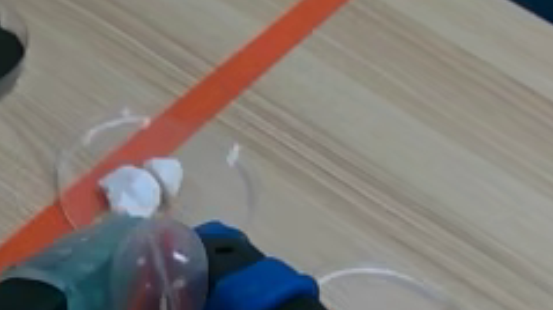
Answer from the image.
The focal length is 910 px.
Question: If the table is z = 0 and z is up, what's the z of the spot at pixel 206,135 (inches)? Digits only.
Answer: 0

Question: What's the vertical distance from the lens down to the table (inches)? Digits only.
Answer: 12

